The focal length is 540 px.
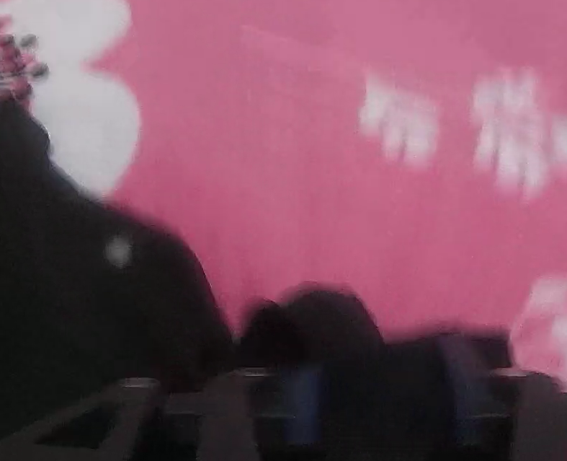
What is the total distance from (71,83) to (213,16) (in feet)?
0.274

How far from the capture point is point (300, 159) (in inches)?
8.47

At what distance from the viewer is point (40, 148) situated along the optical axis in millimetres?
218

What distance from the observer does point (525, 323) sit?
17.3 cm

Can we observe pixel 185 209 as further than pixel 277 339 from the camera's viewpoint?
Yes

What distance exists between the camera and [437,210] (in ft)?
0.657

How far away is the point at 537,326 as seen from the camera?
17.2 centimetres

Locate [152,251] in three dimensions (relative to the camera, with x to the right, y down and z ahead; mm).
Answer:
(-48, 7, 191)

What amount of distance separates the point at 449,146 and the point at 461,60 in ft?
0.206

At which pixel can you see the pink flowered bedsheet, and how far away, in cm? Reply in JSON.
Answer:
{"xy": [391, 14], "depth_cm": 27.2}

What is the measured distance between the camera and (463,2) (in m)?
0.281

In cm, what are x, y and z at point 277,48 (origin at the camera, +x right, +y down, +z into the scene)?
(-0.5, -8.9, 25.5)

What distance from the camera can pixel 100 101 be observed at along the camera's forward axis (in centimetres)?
23.6

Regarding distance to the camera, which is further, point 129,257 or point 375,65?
point 375,65

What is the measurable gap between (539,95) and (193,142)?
0.165 meters

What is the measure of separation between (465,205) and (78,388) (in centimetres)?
15.6

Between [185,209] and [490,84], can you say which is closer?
[185,209]

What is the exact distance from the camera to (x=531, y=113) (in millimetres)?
230
